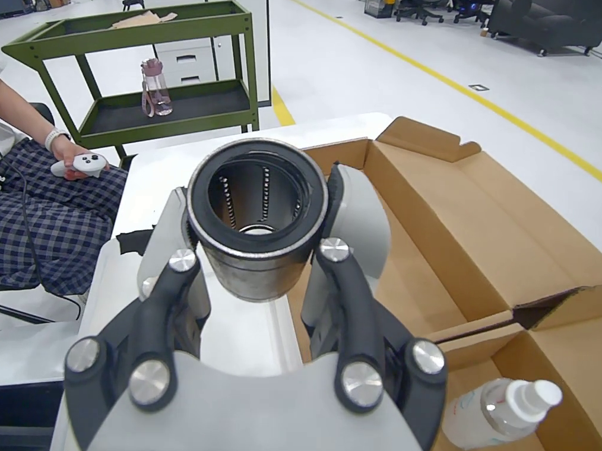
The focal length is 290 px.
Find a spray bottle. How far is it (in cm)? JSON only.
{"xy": [498, 412], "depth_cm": 17.4}
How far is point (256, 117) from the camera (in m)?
1.063
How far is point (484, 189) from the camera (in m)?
0.481
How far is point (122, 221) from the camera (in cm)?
49.0
